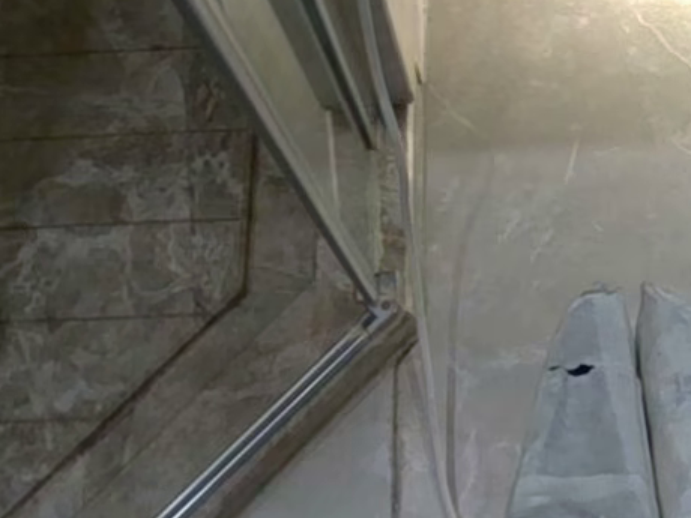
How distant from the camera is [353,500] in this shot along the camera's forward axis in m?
0.746

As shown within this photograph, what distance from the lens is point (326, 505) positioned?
2.453 feet

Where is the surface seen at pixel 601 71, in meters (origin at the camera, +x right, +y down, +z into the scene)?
(0.221, -0.163, 0.838)

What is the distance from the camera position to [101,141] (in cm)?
88.5

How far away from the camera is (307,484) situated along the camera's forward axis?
0.757m

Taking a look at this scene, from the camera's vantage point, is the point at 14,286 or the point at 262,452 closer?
the point at 262,452

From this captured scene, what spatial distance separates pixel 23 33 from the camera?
36.99 inches

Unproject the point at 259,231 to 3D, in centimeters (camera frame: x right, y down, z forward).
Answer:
(-6.6, -2.0, 83.2)

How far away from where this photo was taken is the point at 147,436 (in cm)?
77.6

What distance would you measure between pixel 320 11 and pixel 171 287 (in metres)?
0.281

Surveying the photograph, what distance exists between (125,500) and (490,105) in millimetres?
434

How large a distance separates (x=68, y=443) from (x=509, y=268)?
36.6cm

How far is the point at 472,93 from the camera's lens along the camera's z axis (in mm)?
857

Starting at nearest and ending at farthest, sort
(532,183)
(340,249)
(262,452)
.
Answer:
(340,249), (262,452), (532,183)

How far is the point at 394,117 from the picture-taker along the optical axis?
2.601ft

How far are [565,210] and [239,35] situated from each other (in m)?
0.404

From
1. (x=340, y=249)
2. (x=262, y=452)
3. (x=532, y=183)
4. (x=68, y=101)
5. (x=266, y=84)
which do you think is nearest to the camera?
(x=266, y=84)

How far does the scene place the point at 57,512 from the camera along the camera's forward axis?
2.509ft

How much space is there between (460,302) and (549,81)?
0.699 ft

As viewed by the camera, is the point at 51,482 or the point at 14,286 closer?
the point at 51,482

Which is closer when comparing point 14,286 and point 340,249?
point 340,249

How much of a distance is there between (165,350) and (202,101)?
0.222m

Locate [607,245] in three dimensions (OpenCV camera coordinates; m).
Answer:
(0.214, -0.012, 0.781)
